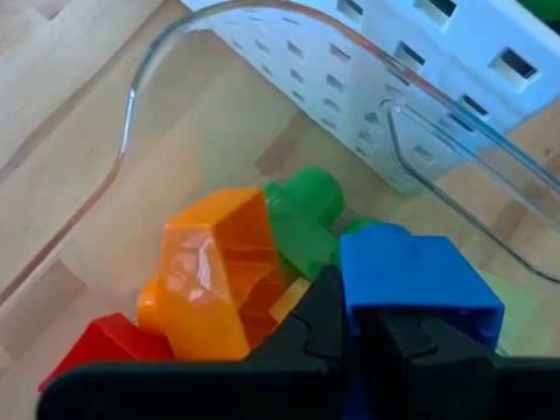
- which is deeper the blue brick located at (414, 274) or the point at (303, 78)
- The point at (303, 78) is more distant.
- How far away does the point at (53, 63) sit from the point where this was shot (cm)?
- Maybe 20.7cm.
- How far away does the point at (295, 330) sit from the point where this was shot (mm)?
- Approximately 67mm.
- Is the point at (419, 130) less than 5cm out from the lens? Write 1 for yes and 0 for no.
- 0
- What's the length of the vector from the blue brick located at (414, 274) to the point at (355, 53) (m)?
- About 0.066m apart.
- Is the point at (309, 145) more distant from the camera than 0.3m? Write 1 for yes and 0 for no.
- 0
